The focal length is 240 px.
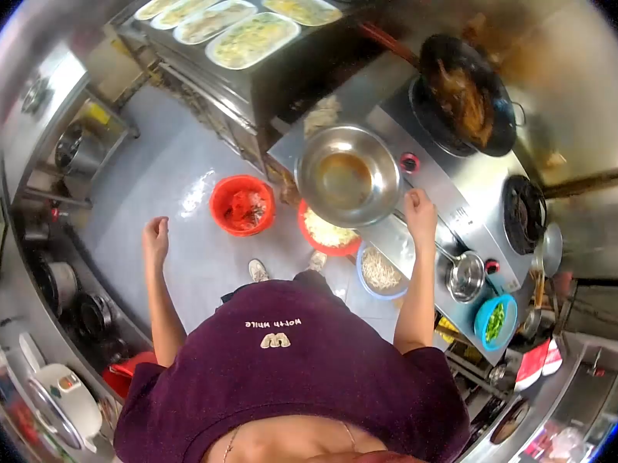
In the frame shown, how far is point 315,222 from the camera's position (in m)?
1.048

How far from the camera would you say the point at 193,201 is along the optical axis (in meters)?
1.405

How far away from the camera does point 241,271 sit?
1.385m

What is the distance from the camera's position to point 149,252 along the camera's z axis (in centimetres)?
40.0

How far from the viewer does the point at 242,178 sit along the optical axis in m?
1.071

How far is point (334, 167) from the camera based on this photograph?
0.660m

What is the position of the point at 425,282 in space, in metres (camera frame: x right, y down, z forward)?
(0.217, 0.095, 0.398)

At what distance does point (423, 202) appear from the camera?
42.3 centimetres

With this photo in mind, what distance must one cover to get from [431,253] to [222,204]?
0.977 meters

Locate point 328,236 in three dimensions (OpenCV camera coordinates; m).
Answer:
(0.087, 0.024, 1.075)

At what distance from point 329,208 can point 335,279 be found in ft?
2.928

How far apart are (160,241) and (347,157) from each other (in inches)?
21.24

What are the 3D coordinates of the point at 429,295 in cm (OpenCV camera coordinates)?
(22.6, 12.2, 39.5)

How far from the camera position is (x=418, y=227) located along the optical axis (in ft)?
1.348

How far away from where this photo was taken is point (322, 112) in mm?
591
